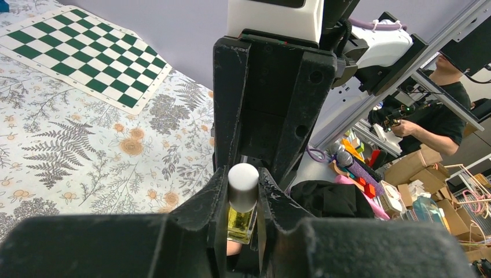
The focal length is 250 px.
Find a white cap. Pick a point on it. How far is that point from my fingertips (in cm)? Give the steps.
Where the fingertips would meet: at (242, 173), depth ≈ 14.9 cm
White cap: at (242, 173), depth ≈ 12.4 cm
Forward = object depth - fingertip depth = 12.4 - 14.9 = -2.5 cm
Right of the fingertips ≈ 0.0 cm
Down from the fingertips ≈ -0.3 cm
Straight-line distance = sqrt(forward^2 + right^2 + down^2) = sqrt((-2.5)^2 + 0.0^2 + (-0.3)^2) = 2.5 cm
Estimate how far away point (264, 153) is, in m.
0.199
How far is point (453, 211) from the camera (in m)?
2.827
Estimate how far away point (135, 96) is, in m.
0.628
